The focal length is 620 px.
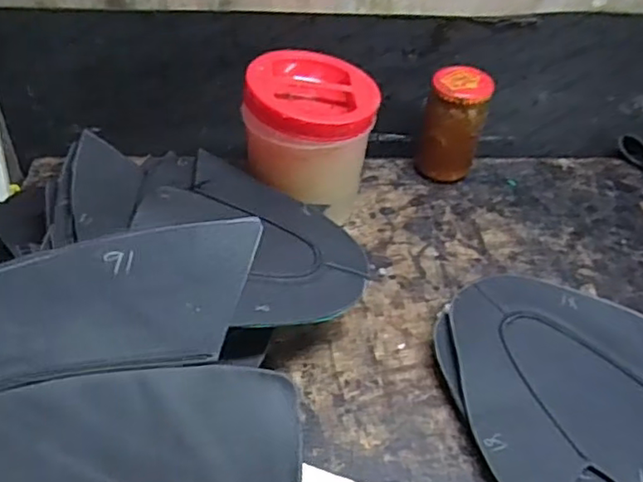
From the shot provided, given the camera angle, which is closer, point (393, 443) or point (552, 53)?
point (393, 443)

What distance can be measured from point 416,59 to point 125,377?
54.2 centimetres

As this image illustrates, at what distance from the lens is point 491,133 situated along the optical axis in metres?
0.76

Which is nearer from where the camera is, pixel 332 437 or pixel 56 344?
pixel 56 344

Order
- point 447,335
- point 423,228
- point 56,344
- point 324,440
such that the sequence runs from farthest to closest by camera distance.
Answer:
point 423,228, point 447,335, point 324,440, point 56,344

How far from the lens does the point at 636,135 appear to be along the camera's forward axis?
78.7cm

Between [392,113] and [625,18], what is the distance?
0.26 metres

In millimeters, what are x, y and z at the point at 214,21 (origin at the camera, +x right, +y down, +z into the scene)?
(-118, -239, 668)

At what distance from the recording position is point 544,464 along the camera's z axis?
43.8cm

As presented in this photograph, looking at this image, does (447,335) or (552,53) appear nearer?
(447,335)

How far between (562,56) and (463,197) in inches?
7.83

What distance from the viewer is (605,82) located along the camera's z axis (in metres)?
0.75

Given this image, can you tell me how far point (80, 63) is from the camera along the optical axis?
0.68m

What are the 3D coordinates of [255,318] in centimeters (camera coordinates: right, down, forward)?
(-4.9, 5.6, 44.5)

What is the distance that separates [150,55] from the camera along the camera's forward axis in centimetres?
68.2

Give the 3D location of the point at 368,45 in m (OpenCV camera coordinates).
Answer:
(0.048, -0.212, 0.679)

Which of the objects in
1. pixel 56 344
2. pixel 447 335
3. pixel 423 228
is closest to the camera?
pixel 56 344

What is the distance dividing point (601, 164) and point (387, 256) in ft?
1.03

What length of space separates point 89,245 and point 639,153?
67.3cm

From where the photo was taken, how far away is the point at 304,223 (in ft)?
1.76

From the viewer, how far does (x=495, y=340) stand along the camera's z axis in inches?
19.82

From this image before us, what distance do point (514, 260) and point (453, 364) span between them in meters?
0.17

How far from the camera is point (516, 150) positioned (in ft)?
2.57
